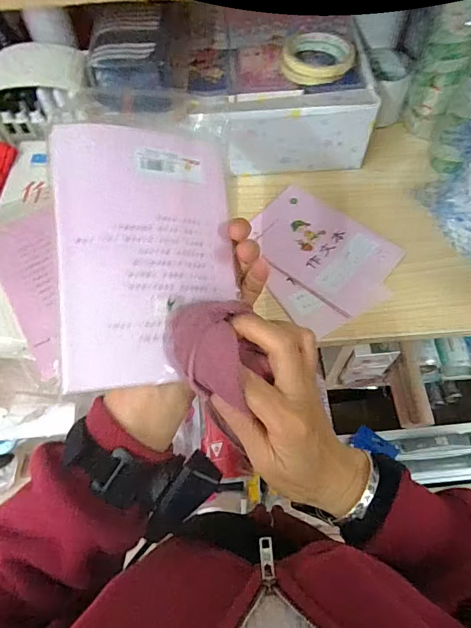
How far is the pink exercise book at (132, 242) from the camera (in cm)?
30.2
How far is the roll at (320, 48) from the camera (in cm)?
58.2
